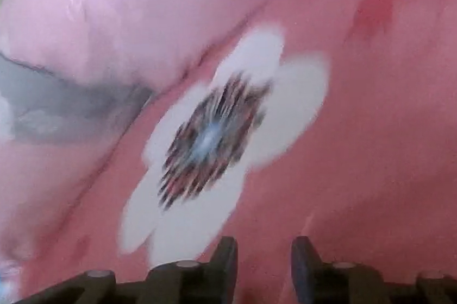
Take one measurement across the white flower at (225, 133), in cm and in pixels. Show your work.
Real size ≈ 21.0 cm
Opposite edges: (126, 253), (287, 60)
Apparent size = √((287 − 126)² + (253 − 60)²) = 251 px
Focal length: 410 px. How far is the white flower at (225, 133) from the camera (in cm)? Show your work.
Distance = focal length × real size ÷ apparent size = 410 × 21.0 ÷ 251 = 34.3 cm
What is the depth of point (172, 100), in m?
0.46
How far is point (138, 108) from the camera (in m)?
0.53
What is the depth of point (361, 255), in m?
0.15
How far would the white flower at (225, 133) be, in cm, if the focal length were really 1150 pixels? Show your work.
Distance = focal length × real size ÷ apparent size = 1150 × 21.0 ÷ 251 = 96.2 cm
